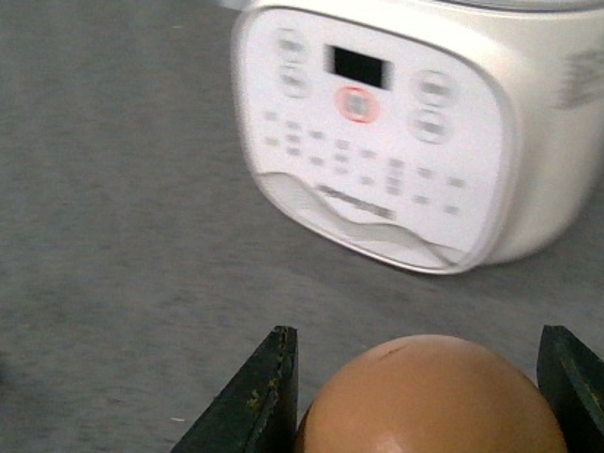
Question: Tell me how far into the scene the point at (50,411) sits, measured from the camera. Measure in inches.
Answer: 11.3 in.

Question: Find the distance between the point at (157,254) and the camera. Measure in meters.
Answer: 0.361 m.

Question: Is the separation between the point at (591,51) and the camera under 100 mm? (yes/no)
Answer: No.

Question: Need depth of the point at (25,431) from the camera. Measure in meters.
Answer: 0.281 m.

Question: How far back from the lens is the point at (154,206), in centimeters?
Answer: 39.4 cm.

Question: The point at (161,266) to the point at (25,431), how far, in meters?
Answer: 0.111 m.

